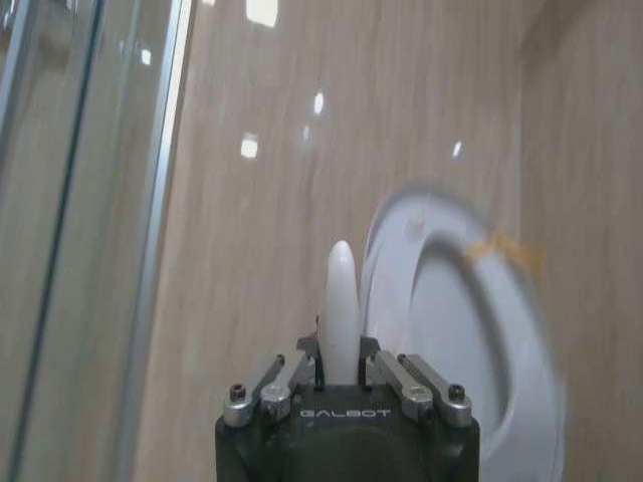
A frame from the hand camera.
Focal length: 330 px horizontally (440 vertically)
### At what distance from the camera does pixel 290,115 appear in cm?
92.6 cm

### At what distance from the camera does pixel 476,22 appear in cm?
110.8 cm

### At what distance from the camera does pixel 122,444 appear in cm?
58.6 cm

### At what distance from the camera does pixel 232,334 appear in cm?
75.9 cm

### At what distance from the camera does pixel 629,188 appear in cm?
77.8 cm

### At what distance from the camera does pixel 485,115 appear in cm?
111.5 cm

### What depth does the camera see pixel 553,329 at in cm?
91.6 cm

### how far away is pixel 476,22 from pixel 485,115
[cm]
24.1 cm

